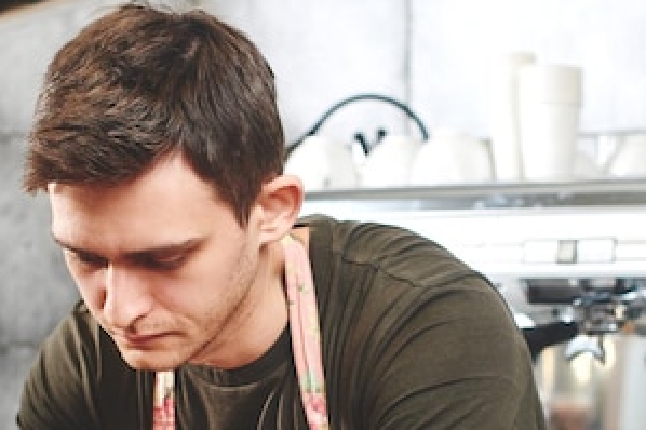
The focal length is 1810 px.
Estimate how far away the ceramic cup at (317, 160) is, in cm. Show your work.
Endpoints: (285, 168), (357, 168)
Physical size ≈ 12.2 cm
Apparent size = 357 − 285 = 72 px
Distance = focal length × physical size / apparent size = 1810 × 12.2 / 72 = 306.7 cm
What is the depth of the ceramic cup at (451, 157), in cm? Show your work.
Endpoints: (412, 164), (491, 164)
Physical size ≈ 13.0 cm
Apparent size = 491 − 412 = 79 px
Distance = focal length × physical size / apparent size = 1810 × 13.0 / 79 = 297.8 cm
